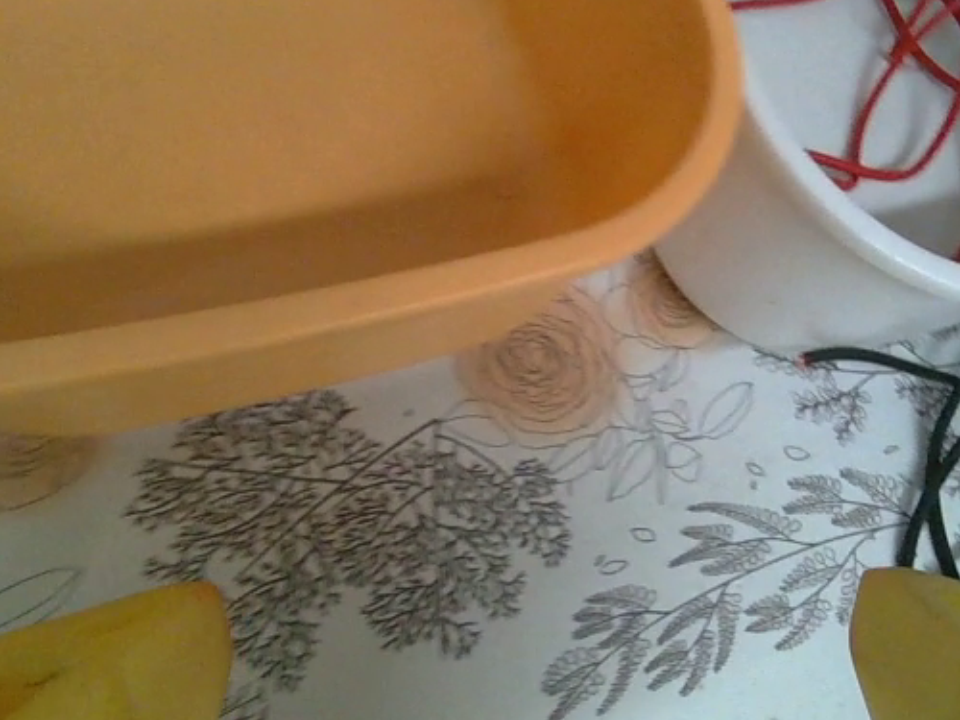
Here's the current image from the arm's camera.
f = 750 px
If someone accidentally deleted half the image and the part of the orange tray at (x=290, y=131) survived, which half went, left or right?
Right.
If the frame stays fixed, which way must the picture move to put the white tray at (x=805, y=273) in the centre, right or left?
Left.
